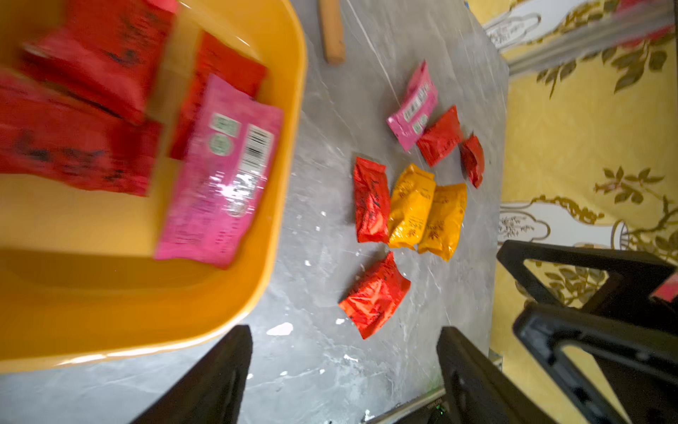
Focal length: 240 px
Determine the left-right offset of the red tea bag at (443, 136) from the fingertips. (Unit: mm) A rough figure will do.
right by 166
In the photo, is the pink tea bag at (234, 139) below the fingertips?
no
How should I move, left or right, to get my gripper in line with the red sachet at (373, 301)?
right
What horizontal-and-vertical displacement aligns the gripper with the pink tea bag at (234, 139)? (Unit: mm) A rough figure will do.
left by 77, up by 51
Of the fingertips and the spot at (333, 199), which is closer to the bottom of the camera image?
the fingertips
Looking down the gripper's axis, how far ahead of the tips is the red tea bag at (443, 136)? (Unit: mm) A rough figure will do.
324
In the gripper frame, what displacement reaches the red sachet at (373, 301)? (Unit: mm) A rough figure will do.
right by 41, down by 145, forward by 151
